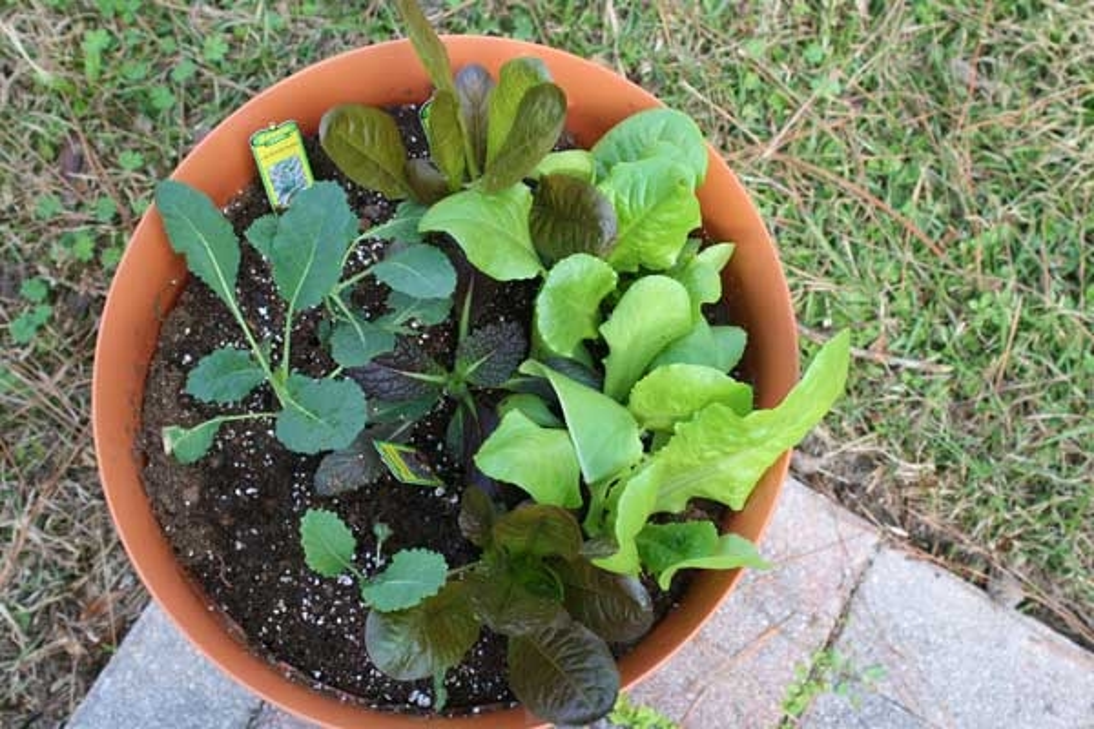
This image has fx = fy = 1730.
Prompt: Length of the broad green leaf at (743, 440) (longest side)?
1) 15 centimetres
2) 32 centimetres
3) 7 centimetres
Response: 1

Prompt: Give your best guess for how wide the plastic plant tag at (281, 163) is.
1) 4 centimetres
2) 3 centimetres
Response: 2

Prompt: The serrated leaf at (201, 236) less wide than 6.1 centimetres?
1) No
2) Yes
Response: 2

